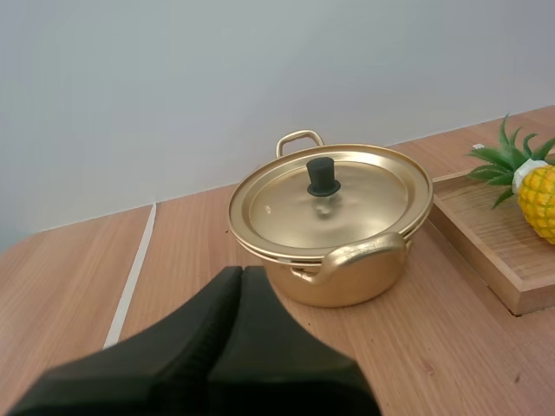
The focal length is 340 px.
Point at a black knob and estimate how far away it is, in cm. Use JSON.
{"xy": [324, 185], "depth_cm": 27.9}
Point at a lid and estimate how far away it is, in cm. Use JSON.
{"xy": [293, 211], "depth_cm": 27.3}
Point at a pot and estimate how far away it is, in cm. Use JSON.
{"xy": [330, 216], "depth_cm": 25.8}
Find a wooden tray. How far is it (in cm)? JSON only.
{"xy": [496, 240], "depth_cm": 29.2}
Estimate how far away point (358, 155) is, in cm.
33.5
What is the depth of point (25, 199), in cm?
47.5
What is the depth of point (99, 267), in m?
0.396
